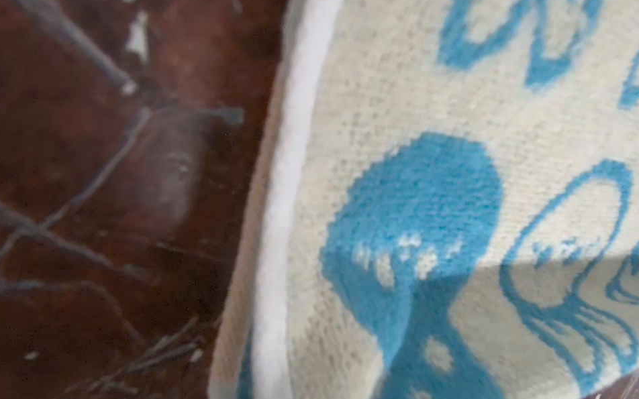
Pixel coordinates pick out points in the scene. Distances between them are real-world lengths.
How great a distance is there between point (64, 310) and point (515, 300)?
101 millimetres

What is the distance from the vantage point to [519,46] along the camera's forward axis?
81 millimetres

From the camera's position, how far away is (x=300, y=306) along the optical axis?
7.9cm

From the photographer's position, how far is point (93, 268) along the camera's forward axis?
69mm

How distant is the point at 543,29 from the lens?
0.08 meters

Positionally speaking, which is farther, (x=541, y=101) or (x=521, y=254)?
(x=521, y=254)

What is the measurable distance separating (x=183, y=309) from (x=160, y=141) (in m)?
0.03

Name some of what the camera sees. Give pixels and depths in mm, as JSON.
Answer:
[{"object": "hem", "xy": [277, 262], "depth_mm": 74}]

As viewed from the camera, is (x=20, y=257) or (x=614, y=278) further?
(x=614, y=278)

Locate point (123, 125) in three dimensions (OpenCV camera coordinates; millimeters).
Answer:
(-28, -10, 62)

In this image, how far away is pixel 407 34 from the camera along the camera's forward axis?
0.227ft

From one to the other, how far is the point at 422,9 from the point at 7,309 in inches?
2.92

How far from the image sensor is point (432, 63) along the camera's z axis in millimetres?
74

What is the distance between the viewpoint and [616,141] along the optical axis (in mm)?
113

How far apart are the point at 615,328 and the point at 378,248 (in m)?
0.09

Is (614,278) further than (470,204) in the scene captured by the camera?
Yes

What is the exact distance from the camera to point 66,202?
0.204 feet

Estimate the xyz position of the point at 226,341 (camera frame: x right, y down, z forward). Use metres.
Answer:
(-0.017, 0.024, 0.082)
